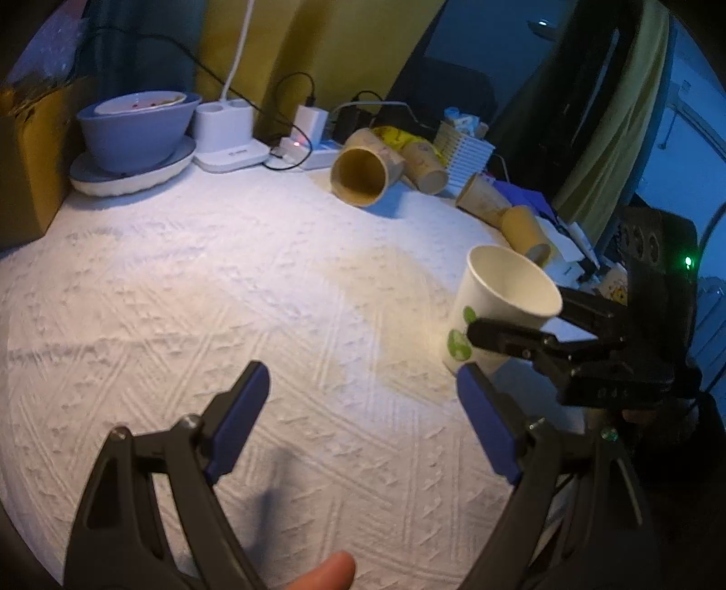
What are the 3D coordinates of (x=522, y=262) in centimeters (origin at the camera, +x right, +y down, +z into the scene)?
(12.3, -2.4, 18.5)

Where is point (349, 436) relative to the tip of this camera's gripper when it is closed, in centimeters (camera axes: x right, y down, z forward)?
(-0.6, 4.4, 0.9)

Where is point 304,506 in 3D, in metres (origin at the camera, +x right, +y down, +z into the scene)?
(-0.027, 0.104, 0.104)

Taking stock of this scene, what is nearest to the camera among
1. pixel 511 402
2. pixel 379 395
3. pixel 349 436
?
pixel 511 402

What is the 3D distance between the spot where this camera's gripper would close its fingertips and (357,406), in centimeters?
4.0

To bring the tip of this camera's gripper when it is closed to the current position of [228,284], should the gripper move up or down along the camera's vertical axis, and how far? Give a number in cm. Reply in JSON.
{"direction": "up", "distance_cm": 4.1}

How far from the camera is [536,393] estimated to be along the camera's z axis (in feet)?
0.675

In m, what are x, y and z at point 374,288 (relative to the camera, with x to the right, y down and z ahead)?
(0.012, -0.004, 0.232)

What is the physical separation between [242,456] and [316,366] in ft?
0.233

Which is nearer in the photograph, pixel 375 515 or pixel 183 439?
pixel 183 439

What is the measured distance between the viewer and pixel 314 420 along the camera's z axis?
0.140 metres

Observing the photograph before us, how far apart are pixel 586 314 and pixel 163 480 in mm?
281

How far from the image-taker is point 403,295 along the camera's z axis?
0.780ft

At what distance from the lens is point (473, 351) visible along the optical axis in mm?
173

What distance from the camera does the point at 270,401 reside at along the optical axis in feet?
0.454

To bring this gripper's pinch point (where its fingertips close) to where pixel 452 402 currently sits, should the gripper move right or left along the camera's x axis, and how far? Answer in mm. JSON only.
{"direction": "right", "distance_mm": 65}

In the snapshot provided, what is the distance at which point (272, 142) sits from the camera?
1.189ft

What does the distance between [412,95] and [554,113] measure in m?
0.780

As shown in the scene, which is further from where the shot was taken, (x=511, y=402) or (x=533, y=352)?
(x=533, y=352)

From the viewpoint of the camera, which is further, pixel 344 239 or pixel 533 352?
pixel 344 239

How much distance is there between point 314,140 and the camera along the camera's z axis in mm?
353

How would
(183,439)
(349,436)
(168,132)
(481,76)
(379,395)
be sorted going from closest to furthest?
(183,439) < (349,436) < (379,395) < (168,132) < (481,76)

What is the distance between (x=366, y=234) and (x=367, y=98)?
27.8cm

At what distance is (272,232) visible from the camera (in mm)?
238

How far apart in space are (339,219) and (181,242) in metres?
0.163

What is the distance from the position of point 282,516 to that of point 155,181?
306 millimetres

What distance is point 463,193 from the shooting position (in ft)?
1.424
